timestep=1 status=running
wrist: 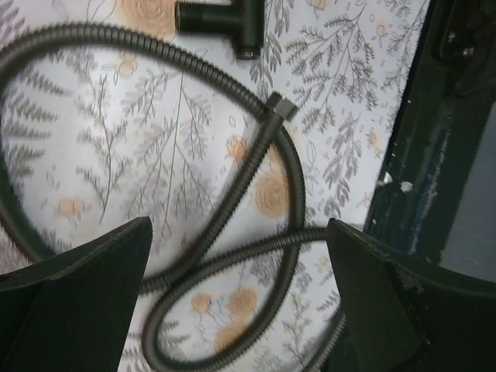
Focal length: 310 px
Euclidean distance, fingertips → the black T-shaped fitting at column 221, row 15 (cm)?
The black T-shaped fitting at column 221, row 15 lies roughly 14.5 cm from the fingertips.
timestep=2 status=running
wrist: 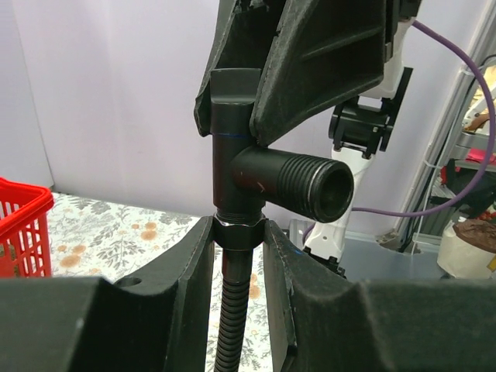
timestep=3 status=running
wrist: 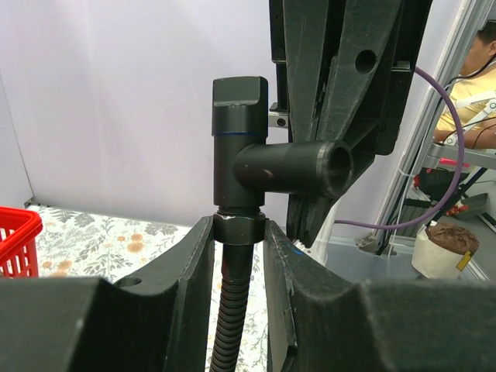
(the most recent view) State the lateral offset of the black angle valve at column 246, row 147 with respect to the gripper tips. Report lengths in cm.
Compared with the fingertips, the black angle valve at column 246, row 147 sits off to the side by 0.3 cm right.
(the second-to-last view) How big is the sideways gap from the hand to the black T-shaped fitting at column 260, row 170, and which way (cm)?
Taken left-right from the claw, the black T-shaped fitting at column 260, row 170 is located 0.8 cm right.
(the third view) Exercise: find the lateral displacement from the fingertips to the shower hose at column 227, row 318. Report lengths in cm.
The left-right offset of the shower hose at column 227, row 318 with respect to the end effector is 0.5 cm left.
